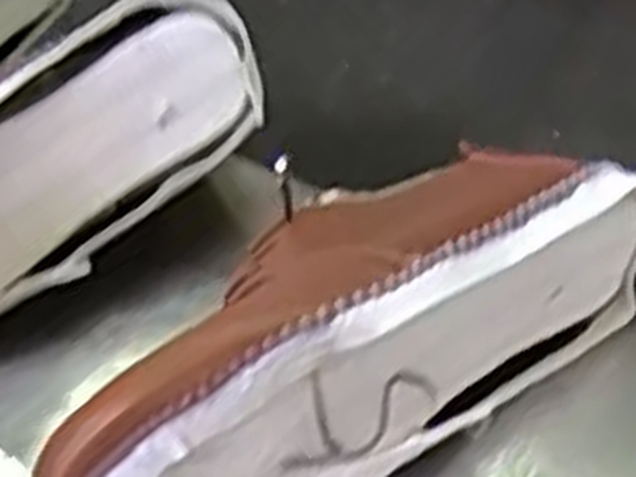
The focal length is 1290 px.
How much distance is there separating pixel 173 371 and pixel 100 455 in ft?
0.106

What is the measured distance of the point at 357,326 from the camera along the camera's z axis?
0.401 m

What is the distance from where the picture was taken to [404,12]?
0.761m

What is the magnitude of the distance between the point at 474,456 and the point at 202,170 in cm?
15.9

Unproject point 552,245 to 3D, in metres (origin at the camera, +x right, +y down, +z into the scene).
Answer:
(0.081, 0.002, 0.451)

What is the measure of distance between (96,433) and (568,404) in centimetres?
18.2

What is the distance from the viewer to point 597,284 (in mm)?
490

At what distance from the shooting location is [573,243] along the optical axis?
18.27 inches

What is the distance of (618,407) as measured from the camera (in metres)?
0.477

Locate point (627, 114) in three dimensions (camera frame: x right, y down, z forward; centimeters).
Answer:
(15.7, -6.3, 65.8)

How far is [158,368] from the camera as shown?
1.269 feet

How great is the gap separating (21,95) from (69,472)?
0.551ft

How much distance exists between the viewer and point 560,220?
0.456m

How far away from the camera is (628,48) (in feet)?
2.322

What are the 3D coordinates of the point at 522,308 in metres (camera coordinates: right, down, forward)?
(0.073, 0.025, 0.465)

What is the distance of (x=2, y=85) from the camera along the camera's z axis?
1.602 feet
